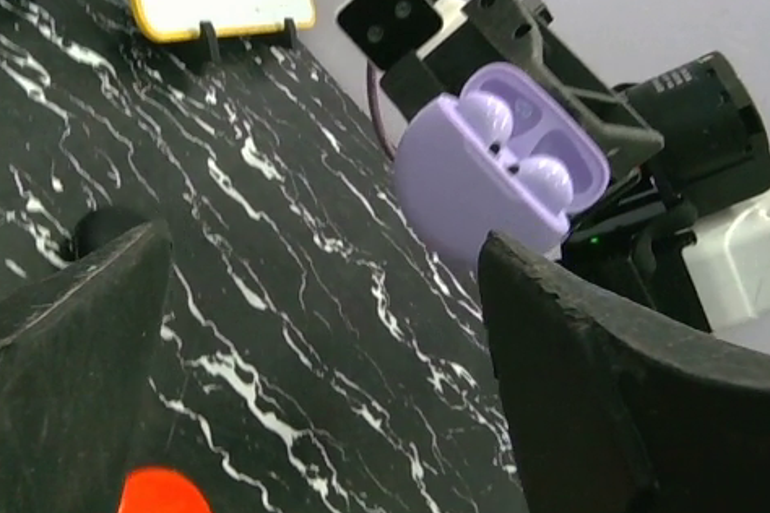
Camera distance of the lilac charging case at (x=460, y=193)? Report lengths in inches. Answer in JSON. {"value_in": 6}
